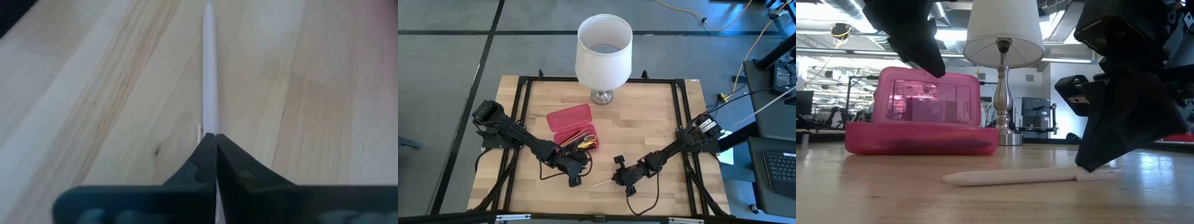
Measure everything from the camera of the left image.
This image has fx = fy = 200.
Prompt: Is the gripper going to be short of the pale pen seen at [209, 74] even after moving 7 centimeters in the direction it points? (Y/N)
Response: N

